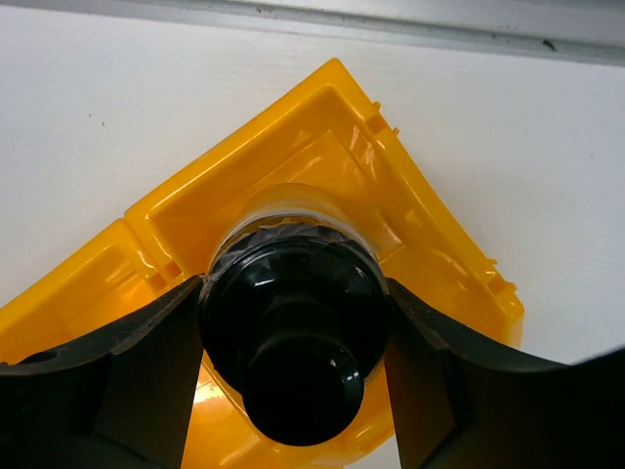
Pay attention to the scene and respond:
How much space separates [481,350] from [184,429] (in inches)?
3.57

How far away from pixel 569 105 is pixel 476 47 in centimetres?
6.7

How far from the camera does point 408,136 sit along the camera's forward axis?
9.30 inches

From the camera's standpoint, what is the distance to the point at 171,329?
0.105m

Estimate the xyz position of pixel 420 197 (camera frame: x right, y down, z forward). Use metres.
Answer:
(0.048, -0.019, 0.165)

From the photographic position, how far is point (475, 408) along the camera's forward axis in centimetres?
6.2

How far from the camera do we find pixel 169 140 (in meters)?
0.245

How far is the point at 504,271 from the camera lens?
0.779 ft

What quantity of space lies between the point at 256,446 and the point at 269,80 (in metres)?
0.237

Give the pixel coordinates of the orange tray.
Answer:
(322,126)

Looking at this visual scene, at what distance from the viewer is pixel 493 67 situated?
0.230 meters

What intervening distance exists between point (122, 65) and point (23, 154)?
90 mm

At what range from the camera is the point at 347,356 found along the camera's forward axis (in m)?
0.087

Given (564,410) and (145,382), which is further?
(145,382)

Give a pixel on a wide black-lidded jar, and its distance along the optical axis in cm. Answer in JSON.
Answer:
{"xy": [291, 312], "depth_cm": 9.6}

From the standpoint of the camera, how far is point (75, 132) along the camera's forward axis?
0.249m

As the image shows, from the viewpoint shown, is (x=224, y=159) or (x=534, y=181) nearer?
(x=224, y=159)

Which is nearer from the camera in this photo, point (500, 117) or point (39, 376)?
point (39, 376)

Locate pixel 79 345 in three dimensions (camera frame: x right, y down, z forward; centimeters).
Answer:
(-5.0, 2.3, 8.2)
